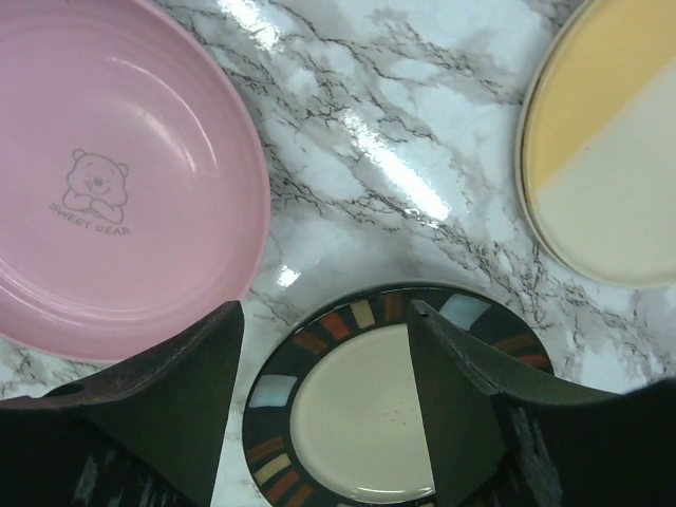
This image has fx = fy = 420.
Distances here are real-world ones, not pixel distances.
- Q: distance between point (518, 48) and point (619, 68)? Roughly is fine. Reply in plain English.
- Taking depth into account, point (518, 48) and point (619, 68) are 60 mm apart.
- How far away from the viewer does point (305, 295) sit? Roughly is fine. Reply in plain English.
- The distance between the camera and point (305, 295) comes out to 290 mm.
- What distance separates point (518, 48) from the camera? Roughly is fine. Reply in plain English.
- Seen from the camera, point (518, 48) lies at a depth of 249 mm.
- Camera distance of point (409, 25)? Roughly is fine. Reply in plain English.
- Measured from the camera, point (409, 25) is 238 mm away.
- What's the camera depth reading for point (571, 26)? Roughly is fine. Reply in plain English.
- The image puts point (571, 26) at a depth of 233 mm.
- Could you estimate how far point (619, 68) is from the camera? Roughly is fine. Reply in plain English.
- The image puts point (619, 68) at a depth of 243 mm.
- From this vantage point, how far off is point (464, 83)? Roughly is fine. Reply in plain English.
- The image puts point (464, 83) at a depth of 253 mm.
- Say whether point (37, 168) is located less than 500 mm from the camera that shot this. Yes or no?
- Yes.
